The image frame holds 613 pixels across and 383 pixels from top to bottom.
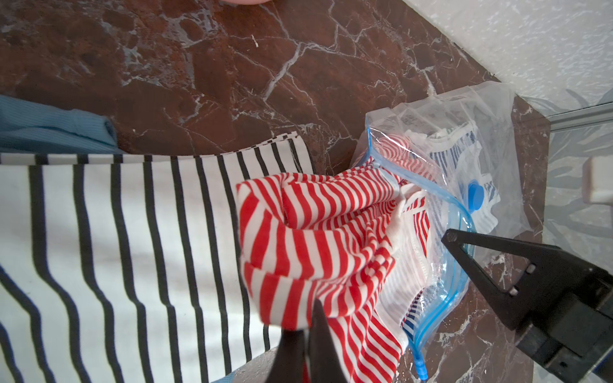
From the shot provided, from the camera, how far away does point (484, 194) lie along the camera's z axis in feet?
1.21

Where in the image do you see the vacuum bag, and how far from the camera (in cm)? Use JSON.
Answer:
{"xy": [490, 132], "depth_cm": 41.2}

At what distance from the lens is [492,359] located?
0.41m

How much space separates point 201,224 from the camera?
0.540ft

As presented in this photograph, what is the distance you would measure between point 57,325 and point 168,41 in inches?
8.57

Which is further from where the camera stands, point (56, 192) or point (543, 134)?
point (543, 134)

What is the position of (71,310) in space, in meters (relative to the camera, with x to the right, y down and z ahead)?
(-0.149, 0.072, 0.137)

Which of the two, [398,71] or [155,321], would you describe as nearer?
[155,321]

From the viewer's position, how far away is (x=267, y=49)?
0.23 m

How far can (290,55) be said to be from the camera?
0.800 feet

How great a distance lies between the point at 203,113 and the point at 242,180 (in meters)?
0.07

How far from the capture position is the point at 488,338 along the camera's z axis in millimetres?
406

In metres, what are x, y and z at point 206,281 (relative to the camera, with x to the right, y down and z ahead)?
(-0.077, 0.067, 0.167)

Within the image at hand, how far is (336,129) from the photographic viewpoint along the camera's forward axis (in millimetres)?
269

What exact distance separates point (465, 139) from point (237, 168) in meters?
0.38

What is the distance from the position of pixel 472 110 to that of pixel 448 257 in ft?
0.99

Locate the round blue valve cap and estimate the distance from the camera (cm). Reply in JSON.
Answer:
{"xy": [476, 195], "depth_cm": 35.1}

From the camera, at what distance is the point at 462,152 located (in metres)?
0.36

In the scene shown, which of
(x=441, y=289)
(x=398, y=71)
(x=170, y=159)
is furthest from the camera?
(x=398, y=71)
